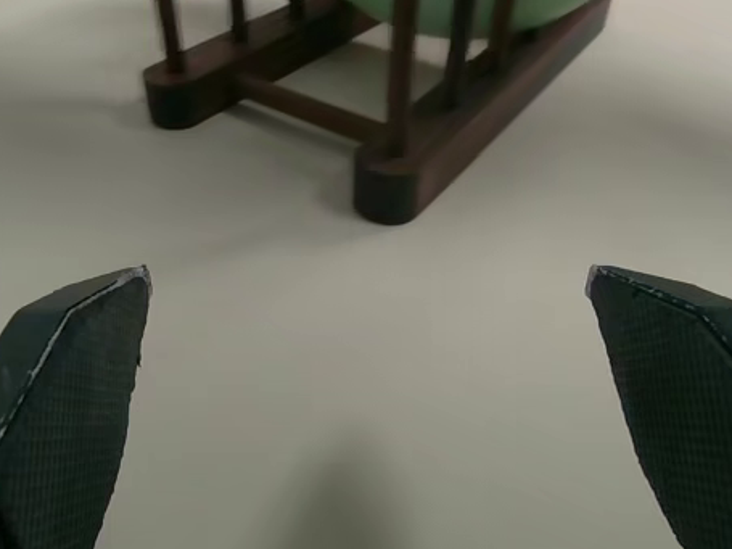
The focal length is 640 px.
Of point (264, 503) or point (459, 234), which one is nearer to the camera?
point (264, 503)

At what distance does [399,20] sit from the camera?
17.9 cm

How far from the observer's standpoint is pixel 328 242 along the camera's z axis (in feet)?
0.662

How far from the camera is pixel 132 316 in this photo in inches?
3.68

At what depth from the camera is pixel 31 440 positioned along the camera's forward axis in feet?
0.202

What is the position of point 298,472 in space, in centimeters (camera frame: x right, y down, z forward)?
(-1.5, 4.3, 13.9)

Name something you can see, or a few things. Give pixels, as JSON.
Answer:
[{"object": "rack", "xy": [415, 127]}]

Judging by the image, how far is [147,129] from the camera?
9.87 inches

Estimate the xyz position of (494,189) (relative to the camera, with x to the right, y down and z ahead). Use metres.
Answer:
(0.045, -0.030, 0.229)

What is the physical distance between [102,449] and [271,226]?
0.435 ft

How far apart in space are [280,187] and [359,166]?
0.036 meters

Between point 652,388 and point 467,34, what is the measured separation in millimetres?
158

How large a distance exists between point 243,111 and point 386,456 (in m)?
0.171

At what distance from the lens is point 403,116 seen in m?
0.197

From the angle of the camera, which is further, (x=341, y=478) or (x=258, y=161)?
(x=258, y=161)

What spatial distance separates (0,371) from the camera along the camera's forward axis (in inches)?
2.54

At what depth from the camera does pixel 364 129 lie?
225 mm

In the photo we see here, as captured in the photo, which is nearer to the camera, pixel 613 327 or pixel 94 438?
pixel 94 438
